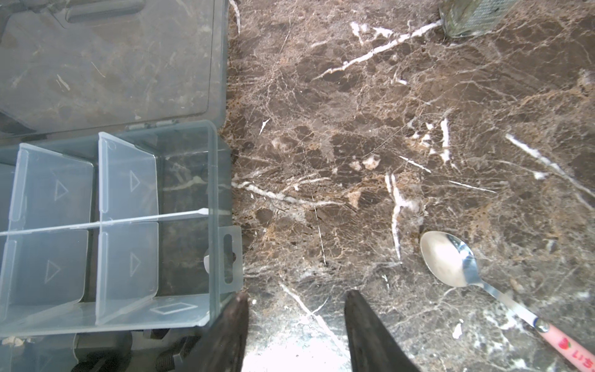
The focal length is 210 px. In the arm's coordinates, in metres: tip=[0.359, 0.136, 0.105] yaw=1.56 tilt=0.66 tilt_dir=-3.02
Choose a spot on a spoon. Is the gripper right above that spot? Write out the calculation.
Spoon: at (449, 257)
Going straight down, the gripper lands at: (306, 265)
Gap right in the image ≈ 0.114 m
Gap up in the image ≈ 0.008 m
Image right, in the arm's axes = (cos(yaw), sin(yaw)) = (cos(1.56), sin(1.56)) = (0.011, 1.000)
Image up, in the arm's axes = (-sin(yaw), cos(yaw)) = (-1.000, 0.011)
Move = gap right · image right + gap up · image up = 0.114 · (0.011, 1.000) + 0.008 · (-1.000, 0.011) = (-0.007, 0.114) m
New position = tip + move = (0.359, 0.136) + (-0.007, 0.114) = (0.352, 0.250) m
Length of the move = √((-0.007)² + 0.114²) = 0.114 m
Lined up (within 0.02 m)? 0.114 ≥ 0.02, so no
